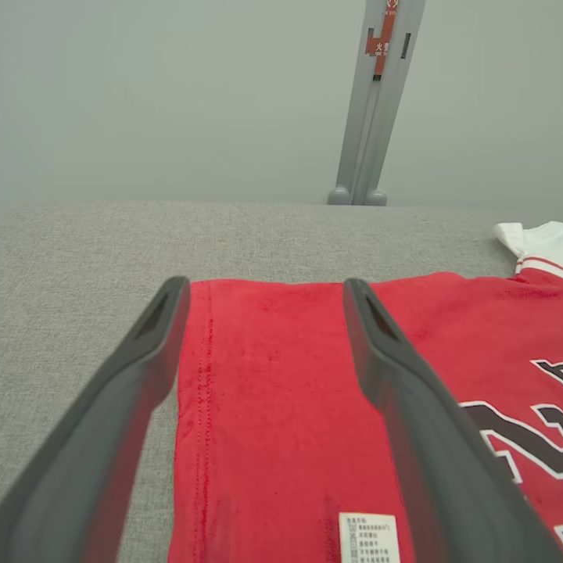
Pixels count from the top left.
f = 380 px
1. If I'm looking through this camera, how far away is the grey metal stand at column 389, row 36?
569 millimetres
